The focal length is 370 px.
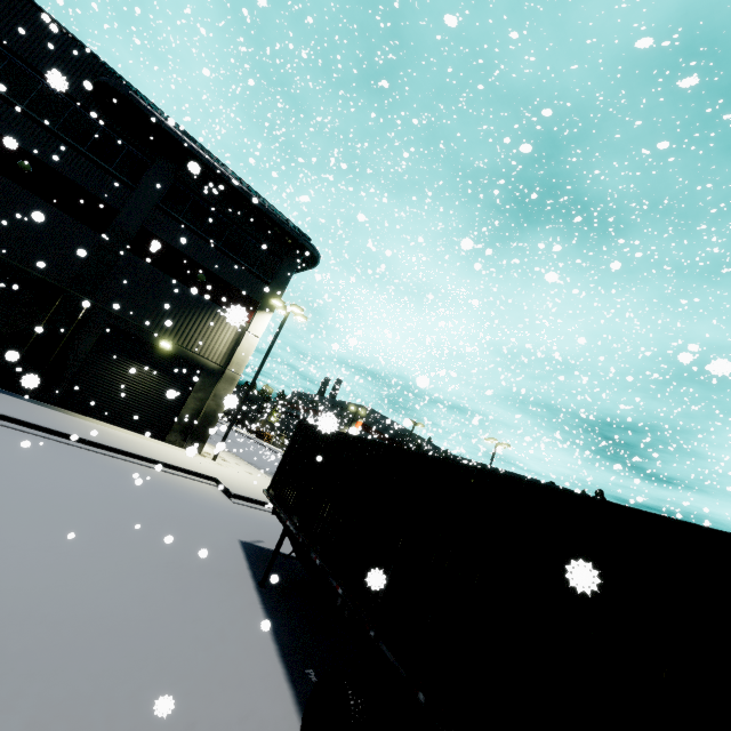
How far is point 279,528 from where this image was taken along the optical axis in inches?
518

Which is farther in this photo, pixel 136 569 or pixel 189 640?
pixel 136 569

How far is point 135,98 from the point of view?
16.7m

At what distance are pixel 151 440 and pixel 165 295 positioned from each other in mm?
7464

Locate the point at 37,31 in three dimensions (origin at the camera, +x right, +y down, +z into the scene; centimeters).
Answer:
(-1395, -1420, 1553)

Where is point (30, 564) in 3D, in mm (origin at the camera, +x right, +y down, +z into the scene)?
(-4869, 2895, 5309)

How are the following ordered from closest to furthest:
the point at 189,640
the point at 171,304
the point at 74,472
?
the point at 189,640 < the point at 74,472 < the point at 171,304

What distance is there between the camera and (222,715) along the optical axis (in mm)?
4129

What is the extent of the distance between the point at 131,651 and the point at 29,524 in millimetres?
3608

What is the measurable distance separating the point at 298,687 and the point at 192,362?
704 inches

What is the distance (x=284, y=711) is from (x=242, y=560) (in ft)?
15.3

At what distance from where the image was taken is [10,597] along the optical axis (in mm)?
4539

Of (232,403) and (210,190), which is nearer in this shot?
(232,403)

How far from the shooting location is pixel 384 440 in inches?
2190

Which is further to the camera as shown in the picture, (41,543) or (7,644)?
(41,543)

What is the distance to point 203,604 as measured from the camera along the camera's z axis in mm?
6203

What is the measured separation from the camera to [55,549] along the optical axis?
19.6 feet

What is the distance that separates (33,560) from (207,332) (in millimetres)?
16283

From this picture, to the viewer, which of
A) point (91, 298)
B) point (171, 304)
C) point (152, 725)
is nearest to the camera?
point (152, 725)

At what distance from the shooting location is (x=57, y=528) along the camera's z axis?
21.9 ft

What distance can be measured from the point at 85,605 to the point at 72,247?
57.0 feet

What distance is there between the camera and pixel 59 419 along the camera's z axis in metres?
14.2

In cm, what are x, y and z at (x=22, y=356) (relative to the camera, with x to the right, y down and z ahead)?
(-1468, -37, 1563)
